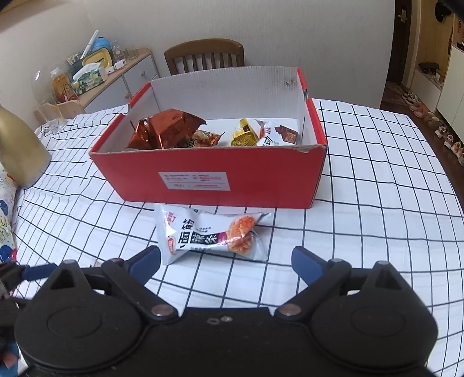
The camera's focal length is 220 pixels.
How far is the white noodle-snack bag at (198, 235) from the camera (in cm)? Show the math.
Real size ≈ 11.8 cm
Opposite edges: (157, 234), (260, 238)
Size in the image = √((260 − 157)² + (238 − 234)²) = 103 px
Distance from the camera = focal length × real size ÷ size in the image = 220 × 11.8 ÷ 103 = 25.2 cm
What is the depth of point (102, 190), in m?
0.346
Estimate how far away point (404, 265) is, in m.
0.190
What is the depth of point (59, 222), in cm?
31.5
